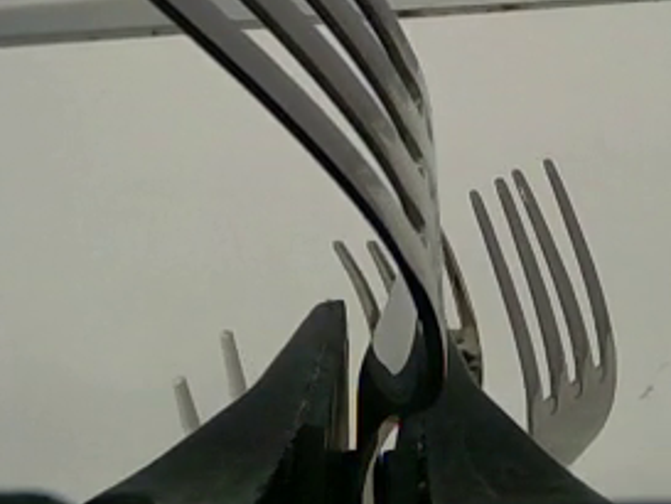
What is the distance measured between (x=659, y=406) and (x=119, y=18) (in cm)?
40.3

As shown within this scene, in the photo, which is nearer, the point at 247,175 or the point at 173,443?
the point at 173,443

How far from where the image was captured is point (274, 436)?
9.4cm

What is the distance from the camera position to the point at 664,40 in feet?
1.444

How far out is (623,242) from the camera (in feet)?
1.337

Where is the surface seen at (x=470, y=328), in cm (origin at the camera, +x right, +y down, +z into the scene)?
(5.8, 3.2, 41.6)

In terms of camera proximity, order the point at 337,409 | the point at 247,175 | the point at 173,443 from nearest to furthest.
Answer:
the point at 337,409, the point at 173,443, the point at 247,175

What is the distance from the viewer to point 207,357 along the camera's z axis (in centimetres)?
46.6

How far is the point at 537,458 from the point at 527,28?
0.415 meters

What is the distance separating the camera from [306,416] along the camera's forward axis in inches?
3.88

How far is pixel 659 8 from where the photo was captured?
1.471 ft

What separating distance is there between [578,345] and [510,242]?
5.8 centimetres

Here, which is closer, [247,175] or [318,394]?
[318,394]

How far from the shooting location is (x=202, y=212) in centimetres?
50.4

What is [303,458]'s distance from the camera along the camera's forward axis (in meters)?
0.089

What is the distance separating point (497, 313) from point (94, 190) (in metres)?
0.242

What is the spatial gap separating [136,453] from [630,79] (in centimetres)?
28.6

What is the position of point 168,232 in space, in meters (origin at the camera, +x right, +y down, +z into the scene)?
(-0.085, -0.010, 0.507)

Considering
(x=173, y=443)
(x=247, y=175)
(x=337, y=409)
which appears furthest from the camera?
(x=247, y=175)

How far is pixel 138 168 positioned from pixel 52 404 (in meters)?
0.131

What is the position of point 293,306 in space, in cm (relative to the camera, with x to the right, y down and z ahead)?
(-1.9, 2.5, 45.9)

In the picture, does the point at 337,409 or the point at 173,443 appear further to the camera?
the point at 173,443

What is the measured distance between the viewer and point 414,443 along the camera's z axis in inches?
3.60
